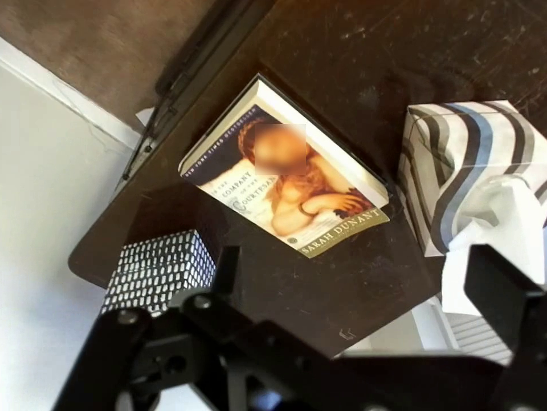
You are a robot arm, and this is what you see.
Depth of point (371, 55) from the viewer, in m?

Around 0.436 m

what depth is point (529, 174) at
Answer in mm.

Around 375 mm

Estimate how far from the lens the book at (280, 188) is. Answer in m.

Around 0.463 m

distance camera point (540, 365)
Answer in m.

Around 0.083 m

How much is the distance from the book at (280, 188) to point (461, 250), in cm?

Around 19.8 cm

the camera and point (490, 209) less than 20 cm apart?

No

